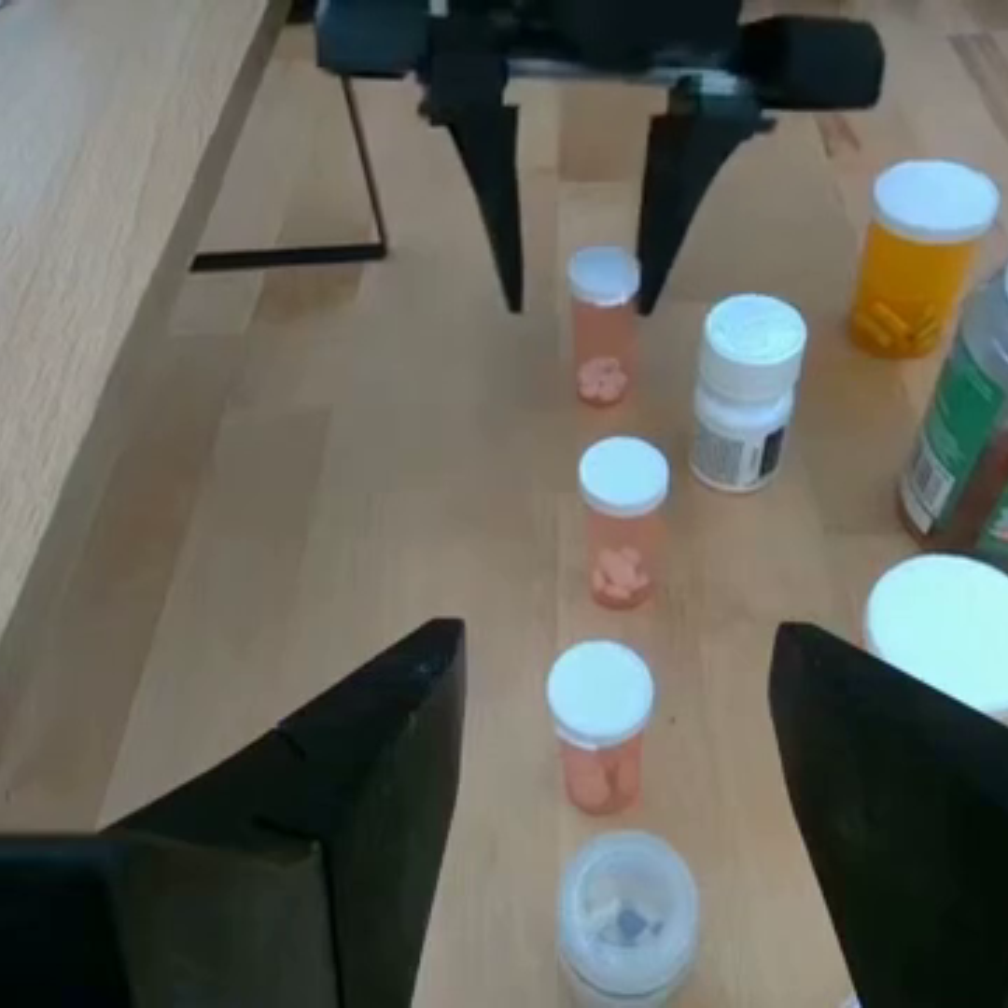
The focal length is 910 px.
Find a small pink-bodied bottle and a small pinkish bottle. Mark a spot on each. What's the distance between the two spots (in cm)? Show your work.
Small pink-bodied bottle: at (597, 687), depth ≈ 23.2 cm
Small pinkish bottle: at (623, 463), depth ≈ 27.8 cm
Difference in the image plane ≈ 6.1 cm
Depth difference = 27.8 - 23.2 = 4.6 cm
Distance = √(difference in the image plane² + depth difference²) = √(6.1² + 4.6²) = 7.6 cm
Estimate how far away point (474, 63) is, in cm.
29.2
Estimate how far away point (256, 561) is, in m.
0.342
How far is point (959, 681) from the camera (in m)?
0.224
